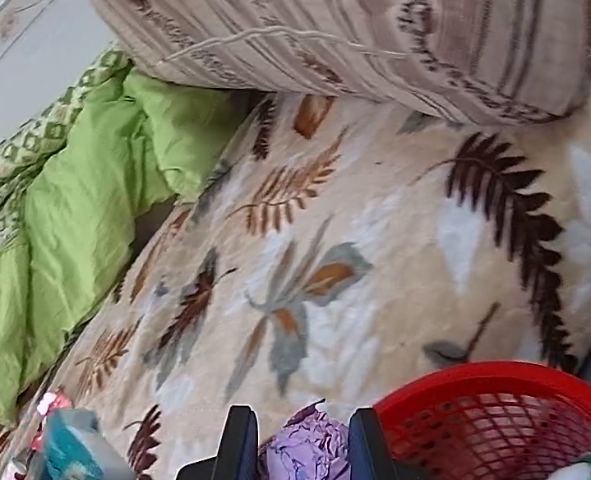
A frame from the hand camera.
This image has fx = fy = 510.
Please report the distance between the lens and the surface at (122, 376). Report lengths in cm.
roughly 57.0 cm
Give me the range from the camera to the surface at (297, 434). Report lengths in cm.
roughly 11.6 cm
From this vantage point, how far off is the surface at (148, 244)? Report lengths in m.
roughly 0.858 m
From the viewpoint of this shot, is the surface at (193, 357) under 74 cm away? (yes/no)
yes
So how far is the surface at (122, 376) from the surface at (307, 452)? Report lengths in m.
roughly 0.517 m
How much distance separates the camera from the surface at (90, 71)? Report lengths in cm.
roughly 90.0 cm
